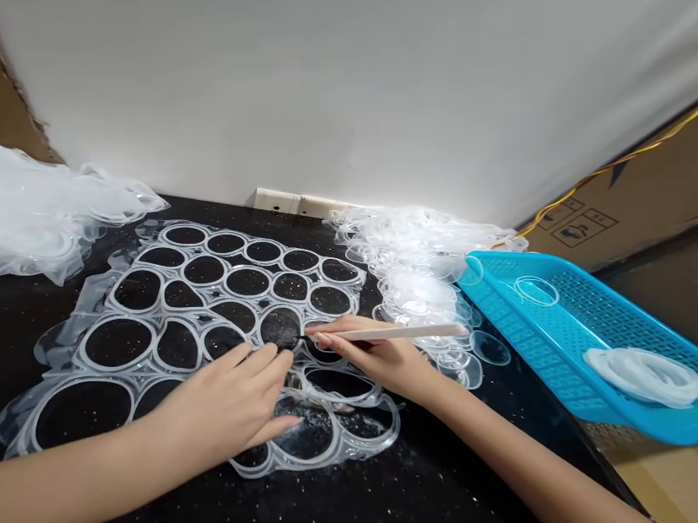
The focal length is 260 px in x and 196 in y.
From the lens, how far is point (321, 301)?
34.2 cm

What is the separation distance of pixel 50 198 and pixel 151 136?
197 millimetres

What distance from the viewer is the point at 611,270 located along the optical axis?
0.479 meters

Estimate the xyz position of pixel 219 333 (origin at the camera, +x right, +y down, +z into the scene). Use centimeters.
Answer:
(-13.6, 10.1, 25.9)

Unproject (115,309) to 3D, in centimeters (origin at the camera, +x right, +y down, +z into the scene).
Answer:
(-23.3, 6.5, 22.6)

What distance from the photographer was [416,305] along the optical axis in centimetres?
37.9

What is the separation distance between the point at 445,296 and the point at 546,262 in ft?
0.727

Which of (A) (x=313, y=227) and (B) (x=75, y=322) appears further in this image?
(A) (x=313, y=227)

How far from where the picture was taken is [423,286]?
404mm

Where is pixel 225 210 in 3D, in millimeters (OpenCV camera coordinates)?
(-217, -120, 429)

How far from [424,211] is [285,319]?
1.185 feet

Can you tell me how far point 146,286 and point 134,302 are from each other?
2.9cm

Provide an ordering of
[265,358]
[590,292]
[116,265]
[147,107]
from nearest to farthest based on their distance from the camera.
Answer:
[265,358] < [116,265] < [147,107] < [590,292]

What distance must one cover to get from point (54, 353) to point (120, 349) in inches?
2.07

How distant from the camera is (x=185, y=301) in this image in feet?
0.900

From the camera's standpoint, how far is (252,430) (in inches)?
6.83

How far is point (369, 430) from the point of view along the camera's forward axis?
0.805 feet

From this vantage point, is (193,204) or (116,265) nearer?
(116,265)

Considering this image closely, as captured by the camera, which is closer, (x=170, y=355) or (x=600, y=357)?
(x=170, y=355)

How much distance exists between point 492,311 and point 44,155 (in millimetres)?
719

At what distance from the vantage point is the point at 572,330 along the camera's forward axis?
0.453m

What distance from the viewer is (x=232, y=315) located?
279 millimetres

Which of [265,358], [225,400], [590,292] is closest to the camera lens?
[225,400]
